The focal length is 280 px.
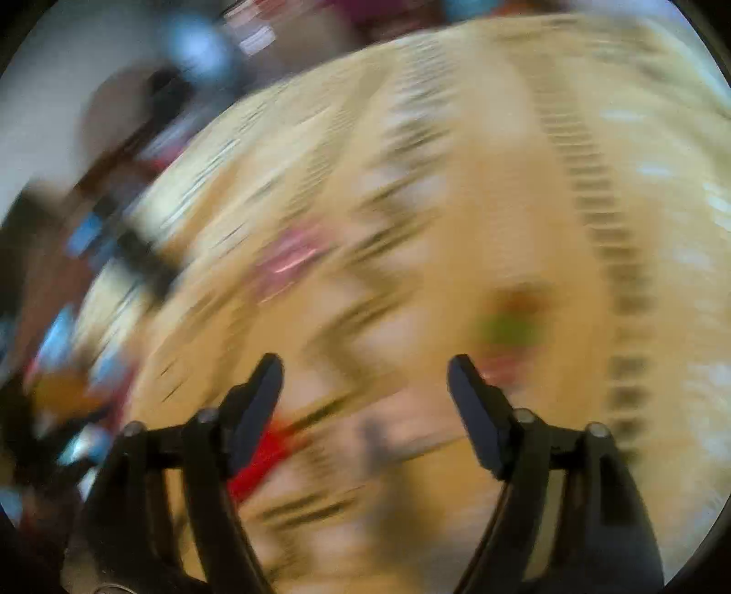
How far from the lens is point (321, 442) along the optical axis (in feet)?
0.541

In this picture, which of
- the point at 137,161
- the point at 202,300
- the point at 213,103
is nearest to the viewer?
the point at 202,300

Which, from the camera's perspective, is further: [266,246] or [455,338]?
[266,246]

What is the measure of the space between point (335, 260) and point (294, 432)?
5.82 inches

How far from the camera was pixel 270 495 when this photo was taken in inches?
6.08

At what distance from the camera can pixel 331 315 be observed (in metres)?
0.219

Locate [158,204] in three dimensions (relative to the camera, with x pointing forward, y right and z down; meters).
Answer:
(0.628, -0.582, -0.245)

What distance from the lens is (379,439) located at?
6.03 inches

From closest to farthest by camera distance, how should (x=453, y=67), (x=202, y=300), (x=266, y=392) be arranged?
(x=266, y=392) → (x=202, y=300) → (x=453, y=67)

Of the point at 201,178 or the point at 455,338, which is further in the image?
the point at 201,178

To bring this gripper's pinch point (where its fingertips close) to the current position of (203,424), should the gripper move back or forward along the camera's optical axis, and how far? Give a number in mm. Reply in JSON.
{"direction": "back", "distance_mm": 62}

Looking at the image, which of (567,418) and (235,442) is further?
(567,418)

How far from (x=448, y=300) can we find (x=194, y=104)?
92.57 inches

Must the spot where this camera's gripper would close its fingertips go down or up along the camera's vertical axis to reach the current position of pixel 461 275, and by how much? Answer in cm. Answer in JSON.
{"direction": "up", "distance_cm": 4.7}

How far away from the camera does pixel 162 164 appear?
1489 millimetres

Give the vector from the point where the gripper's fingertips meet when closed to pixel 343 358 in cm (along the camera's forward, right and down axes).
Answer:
(6.3, -1.3, 1.1)

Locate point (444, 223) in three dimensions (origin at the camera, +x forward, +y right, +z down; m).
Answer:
(0.221, 0.069, -0.055)

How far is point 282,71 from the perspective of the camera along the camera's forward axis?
1153 mm

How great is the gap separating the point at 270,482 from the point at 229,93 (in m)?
2.825

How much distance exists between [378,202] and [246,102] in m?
1.052

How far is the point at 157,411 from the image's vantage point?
0.800 feet

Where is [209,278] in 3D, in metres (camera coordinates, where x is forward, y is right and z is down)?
(0.321, -0.192, -0.015)

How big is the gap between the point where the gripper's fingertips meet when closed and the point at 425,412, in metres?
0.057

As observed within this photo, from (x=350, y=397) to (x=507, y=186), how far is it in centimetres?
21.4

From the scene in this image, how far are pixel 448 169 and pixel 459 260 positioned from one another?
0.361 feet

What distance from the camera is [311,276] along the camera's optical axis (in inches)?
9.88

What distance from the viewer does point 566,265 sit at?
0.495ft
